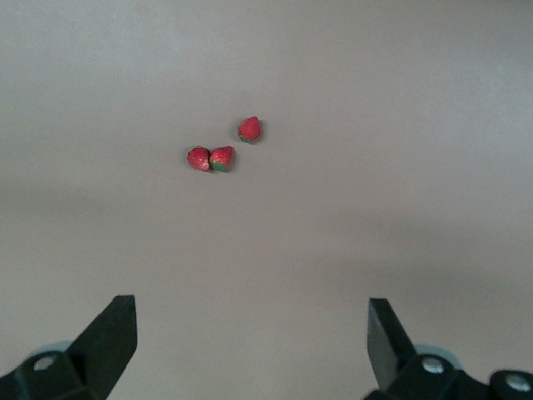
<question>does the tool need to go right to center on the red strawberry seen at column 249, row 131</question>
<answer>nope</answer>
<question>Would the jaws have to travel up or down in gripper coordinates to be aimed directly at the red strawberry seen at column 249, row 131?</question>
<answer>Up.</answer>
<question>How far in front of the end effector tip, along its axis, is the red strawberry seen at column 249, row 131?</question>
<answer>Roughly 0.402 meters.</answer>
